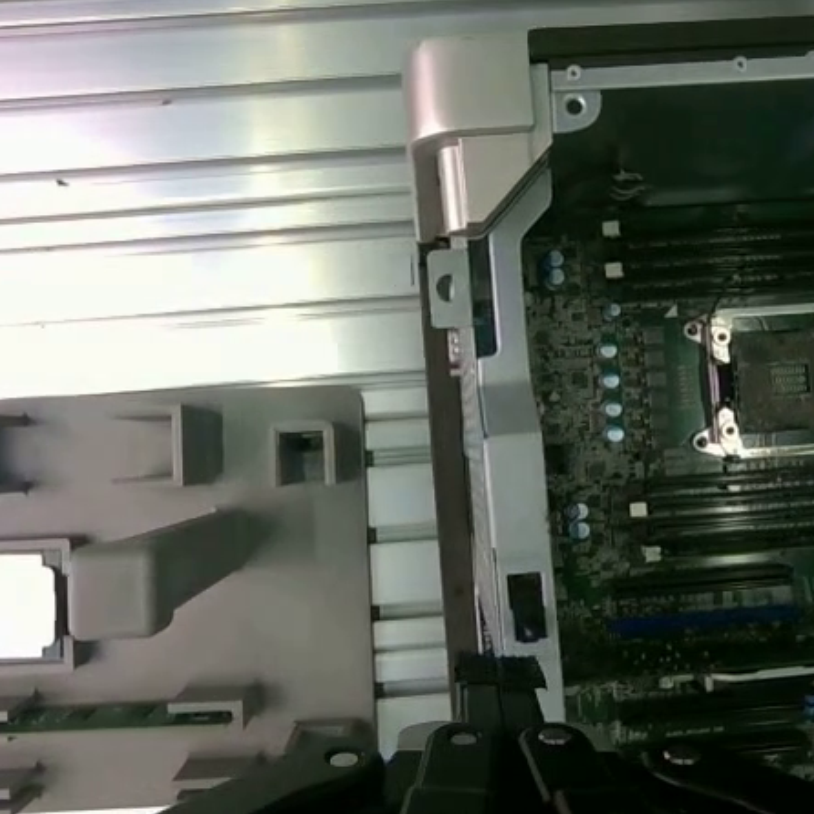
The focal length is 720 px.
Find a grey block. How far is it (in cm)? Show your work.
Location: (128, 584)
Opposite edges: (151, 532), (173, 611)
Apparent size = sqrt((173 - 151)**2 + (611 - 532)**2) = 82 px
Physical size ~ 2.8 cm
Depth = focal length * physical size / apparent size = 720 * 2.8 / 82 = 24.6 cm
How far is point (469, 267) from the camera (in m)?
0.225
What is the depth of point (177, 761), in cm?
36.0
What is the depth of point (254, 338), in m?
0.375
